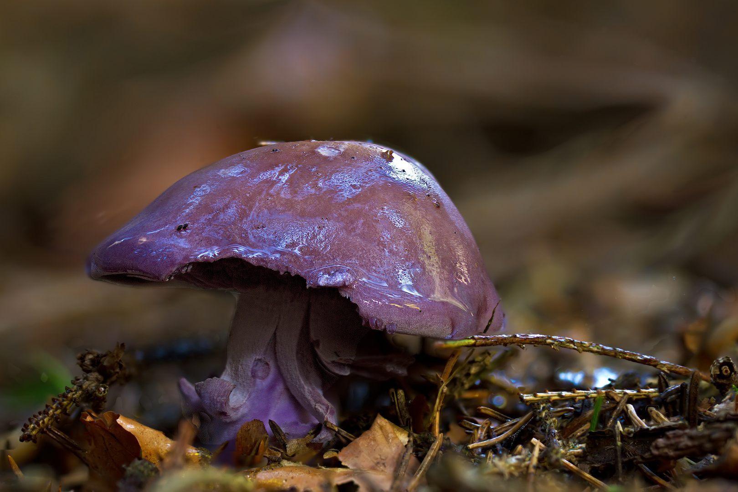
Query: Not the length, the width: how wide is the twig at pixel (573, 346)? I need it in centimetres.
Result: 0.2 cm or so.
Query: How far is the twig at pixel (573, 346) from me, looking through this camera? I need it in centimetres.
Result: 10.6 cm or so.
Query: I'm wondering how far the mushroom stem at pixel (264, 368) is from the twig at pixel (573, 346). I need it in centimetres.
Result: Around 5.9 cm.
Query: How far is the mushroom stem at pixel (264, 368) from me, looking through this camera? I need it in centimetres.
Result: I'd say 11.9 cm.
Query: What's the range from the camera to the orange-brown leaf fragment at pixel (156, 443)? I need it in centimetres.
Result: The camera is 10.1 cm from the orange-brown leaf fragment at pixel (156, 443).
